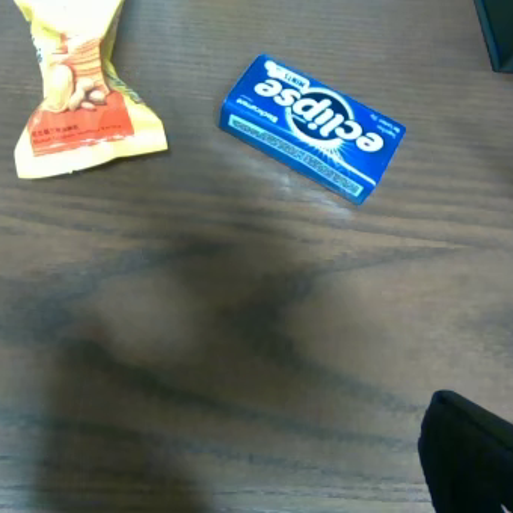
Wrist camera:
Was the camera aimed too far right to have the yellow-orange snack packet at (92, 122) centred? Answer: yes
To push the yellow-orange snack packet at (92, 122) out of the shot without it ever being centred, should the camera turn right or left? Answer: right
